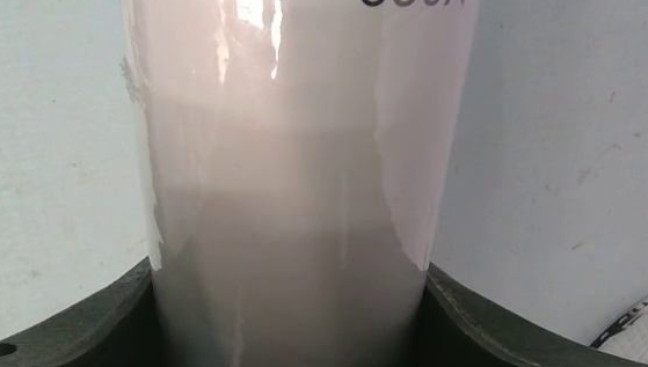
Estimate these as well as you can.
What distance separates the surface at 618,15 from the camera? -> 13.5 inches.
between the surface at 597,23 and the surface at 136,227 which is further from camera -> The surface at 597,23.
The surface at 203,299 is how far from the camera? -> 3.3 inches.
